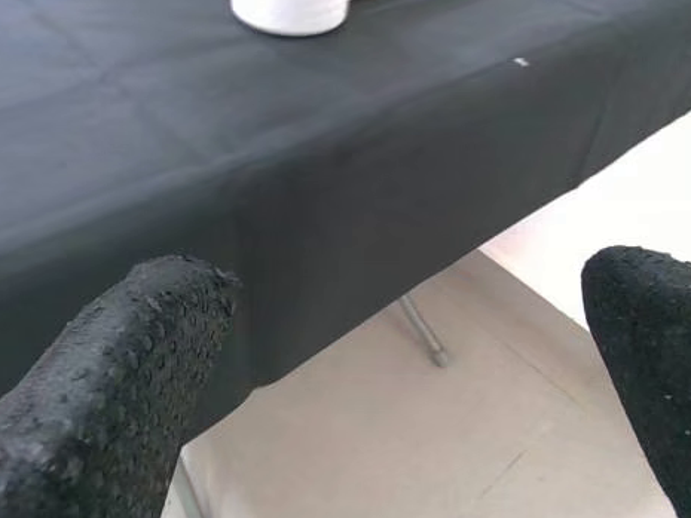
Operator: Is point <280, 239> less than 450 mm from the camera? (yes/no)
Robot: Yes
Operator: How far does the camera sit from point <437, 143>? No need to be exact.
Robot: I'd say 267 mm.
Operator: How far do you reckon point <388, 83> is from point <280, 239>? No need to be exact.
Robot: Around 85 mm.
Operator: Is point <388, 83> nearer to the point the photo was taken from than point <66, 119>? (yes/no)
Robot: No
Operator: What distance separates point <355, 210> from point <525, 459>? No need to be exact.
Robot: Around 809 mm, point to point.
